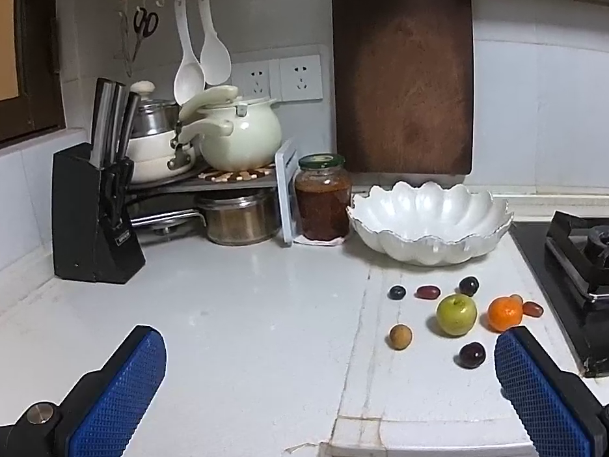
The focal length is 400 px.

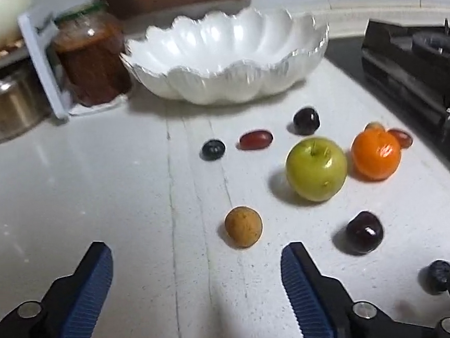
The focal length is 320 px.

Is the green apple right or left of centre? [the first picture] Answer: Right
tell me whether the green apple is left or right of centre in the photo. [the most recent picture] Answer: Right
